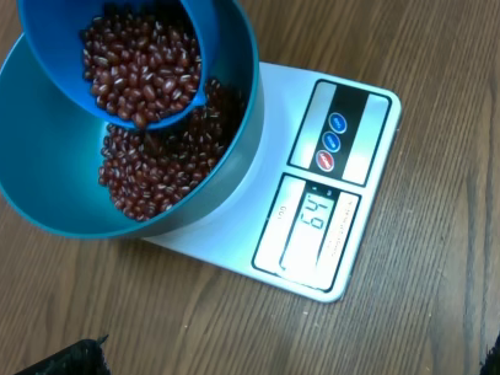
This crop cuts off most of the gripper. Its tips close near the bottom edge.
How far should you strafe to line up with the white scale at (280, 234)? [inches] Looks like 0.5 inches to the left.
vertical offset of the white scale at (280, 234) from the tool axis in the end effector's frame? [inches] It's 2.0 inches down in the gripper's frame.
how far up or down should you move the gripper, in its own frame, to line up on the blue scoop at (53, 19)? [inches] You'd move 3.0 inches up.
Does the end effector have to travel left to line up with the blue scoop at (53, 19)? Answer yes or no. yes
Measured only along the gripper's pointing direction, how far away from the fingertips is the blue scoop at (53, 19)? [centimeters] 17.3 centimeters ahead.
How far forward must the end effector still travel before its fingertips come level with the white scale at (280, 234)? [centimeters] Approx. 16.3 centimeters.
